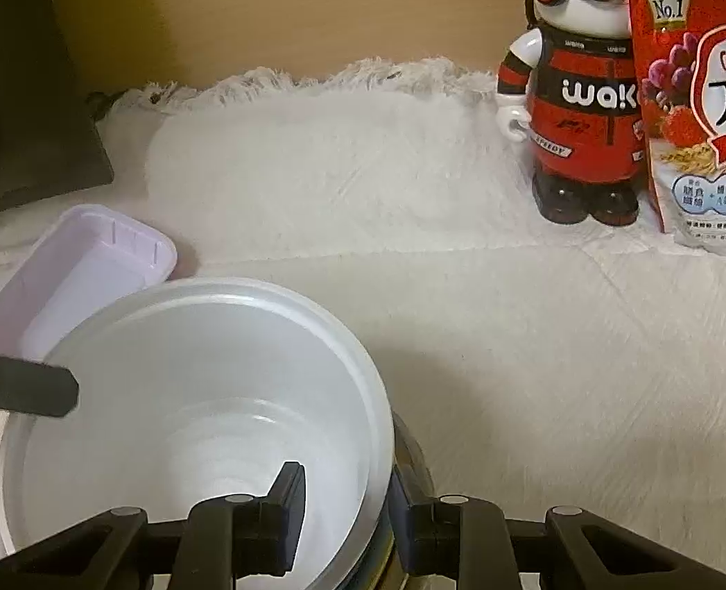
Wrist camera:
Let me know the depth of the spot at x=369, y=196. Measure in inches. 17.0 inches
What is the direct line distance between the spot at x=369, y=196 and the spot at x=663, y=350? Measure in inches. 10.3 inches
Depth-wise, the spot at x=214, y=434 or the spot at x=413, y=12: which comes first? The spot at x=214, y=434
What's the distance from my viewpoint to the spot at x=526, y=223? Measure in inches. 16.1 inches
Tell me how much more distant the spot at x=322, y=280 is than the spot at x=668, y=439. Measure in inches. 5.5 inches
Range to the spot at x=663, y=350? Measure in inches. 11.9 inches
what's the real distance the spot at x=214, y=434 to the spot at x=668, y=439
Measure in inches. 9.9 inches
